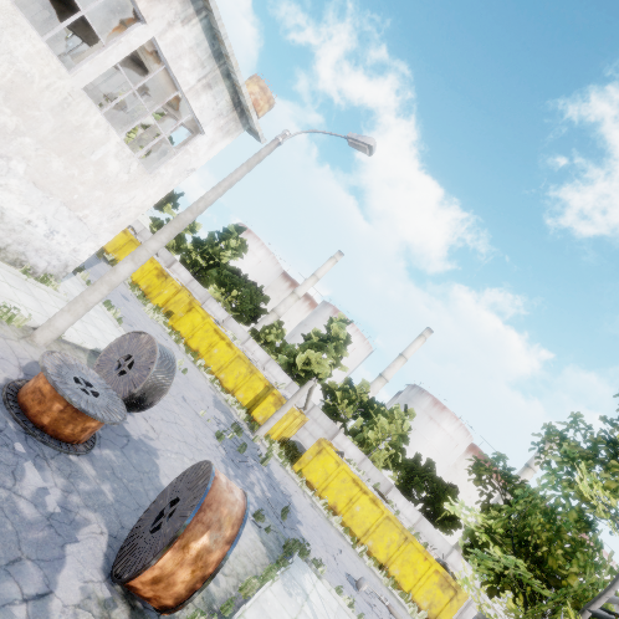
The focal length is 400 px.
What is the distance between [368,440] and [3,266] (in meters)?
29.0

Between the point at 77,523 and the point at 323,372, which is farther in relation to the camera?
the point at 323,372

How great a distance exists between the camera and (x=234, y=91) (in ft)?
50.0

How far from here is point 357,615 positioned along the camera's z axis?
1286cm

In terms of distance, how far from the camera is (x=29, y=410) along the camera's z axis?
773 centimetres

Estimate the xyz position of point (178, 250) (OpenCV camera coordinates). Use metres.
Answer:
(-14.95, -6.72, 47.11)

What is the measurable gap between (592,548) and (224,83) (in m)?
17.7

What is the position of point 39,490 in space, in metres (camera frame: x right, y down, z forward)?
(-4.26, 2.88, 6.53)

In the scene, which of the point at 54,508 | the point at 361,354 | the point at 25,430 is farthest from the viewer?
the point at 361,354

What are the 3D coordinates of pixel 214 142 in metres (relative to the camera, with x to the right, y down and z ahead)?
(-3.69, -6.55, 16.11)

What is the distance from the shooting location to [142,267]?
3221 centimetres

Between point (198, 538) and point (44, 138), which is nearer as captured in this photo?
point (198, 538)

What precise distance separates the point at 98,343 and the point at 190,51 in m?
10.2

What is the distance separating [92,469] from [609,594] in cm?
1026

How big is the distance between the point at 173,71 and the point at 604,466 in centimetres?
1606

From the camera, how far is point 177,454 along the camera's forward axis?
1212cm

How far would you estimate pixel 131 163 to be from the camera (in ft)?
47.0

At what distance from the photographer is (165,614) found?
592 centimetres

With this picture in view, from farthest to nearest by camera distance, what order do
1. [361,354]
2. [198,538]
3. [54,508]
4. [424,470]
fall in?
[361,354] → [424,470] → [54,508] → [198,538]

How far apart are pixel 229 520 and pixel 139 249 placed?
7.79 metres

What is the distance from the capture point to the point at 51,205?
1345cm

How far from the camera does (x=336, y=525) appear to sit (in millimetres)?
21439
